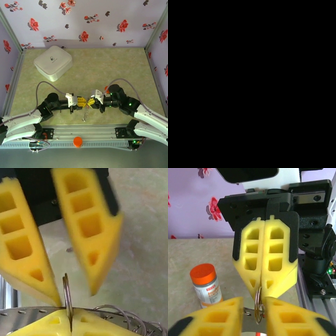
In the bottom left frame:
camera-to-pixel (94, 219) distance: 9.8 cm
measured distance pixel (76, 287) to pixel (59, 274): 3.7 cm
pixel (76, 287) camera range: 32.0 cm
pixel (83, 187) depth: 10.5 cm
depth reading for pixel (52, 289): 8.8 cm
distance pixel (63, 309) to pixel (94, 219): 4.4 cm
